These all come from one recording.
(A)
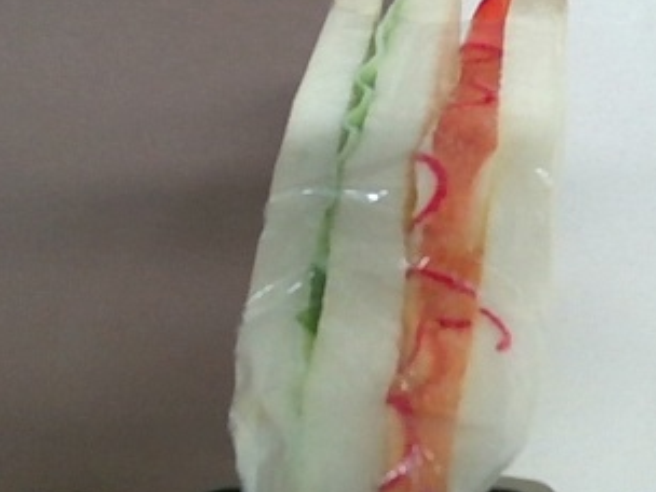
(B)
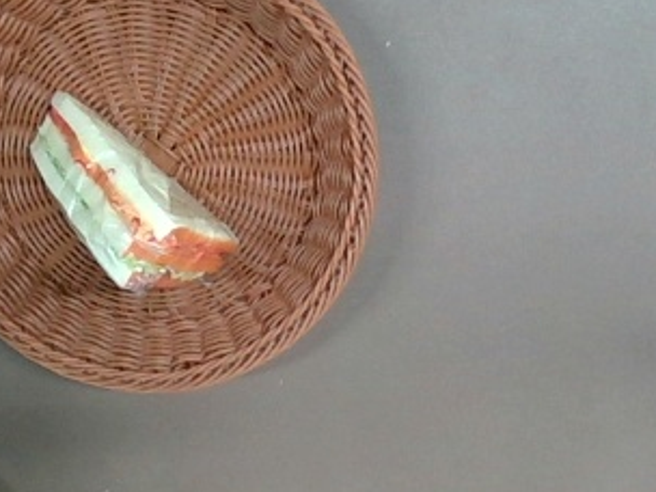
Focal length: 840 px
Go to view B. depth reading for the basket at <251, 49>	56 centimeters
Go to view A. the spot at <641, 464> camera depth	33 centimeters
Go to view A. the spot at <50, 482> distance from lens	40 centimeters
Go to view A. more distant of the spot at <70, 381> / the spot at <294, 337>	The spot at <70, 381>
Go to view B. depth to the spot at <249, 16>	54 centimeters
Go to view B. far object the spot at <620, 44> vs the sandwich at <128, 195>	The spot at <620, 44>
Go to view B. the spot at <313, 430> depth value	62 centimeters
